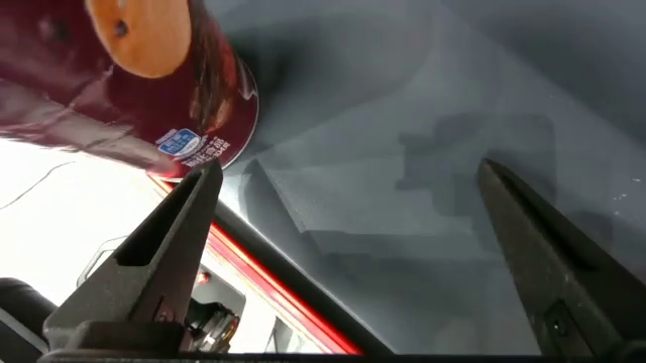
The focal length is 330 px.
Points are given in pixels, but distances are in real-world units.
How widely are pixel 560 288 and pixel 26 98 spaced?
123 mm

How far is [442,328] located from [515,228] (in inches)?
2.10

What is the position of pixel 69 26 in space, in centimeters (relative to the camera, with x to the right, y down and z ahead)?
(-4.7, -3.0, 6.3)

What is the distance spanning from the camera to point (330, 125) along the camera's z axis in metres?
0.141

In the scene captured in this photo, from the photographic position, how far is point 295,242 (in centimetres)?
13.9

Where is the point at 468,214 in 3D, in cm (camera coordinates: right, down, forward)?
(6.0, 1.1, 13.2)

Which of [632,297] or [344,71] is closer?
[632,297]

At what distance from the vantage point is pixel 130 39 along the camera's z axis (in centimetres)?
7.3

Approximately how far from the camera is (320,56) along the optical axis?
14.6cm

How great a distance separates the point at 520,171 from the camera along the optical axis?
133 millimetres

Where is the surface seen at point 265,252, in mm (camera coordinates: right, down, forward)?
(-23, 29, 144)

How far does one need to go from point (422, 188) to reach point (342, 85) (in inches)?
2.18

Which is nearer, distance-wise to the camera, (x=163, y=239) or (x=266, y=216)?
(x=163, y=239)

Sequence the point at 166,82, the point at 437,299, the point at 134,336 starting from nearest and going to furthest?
1. the point at 134,336
2. the point at 166,82
3. the point at 437,299

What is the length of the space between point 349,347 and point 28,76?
0.429ft

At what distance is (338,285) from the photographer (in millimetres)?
136

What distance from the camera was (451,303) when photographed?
0.420 feet

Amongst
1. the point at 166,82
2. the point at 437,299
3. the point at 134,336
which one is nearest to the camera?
the point at 134,336

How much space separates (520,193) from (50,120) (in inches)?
4.92

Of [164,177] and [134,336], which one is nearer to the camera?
[134,336]

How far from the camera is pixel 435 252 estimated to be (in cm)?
13.1

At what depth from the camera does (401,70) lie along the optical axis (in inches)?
5.60

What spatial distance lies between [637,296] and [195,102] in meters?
0.120
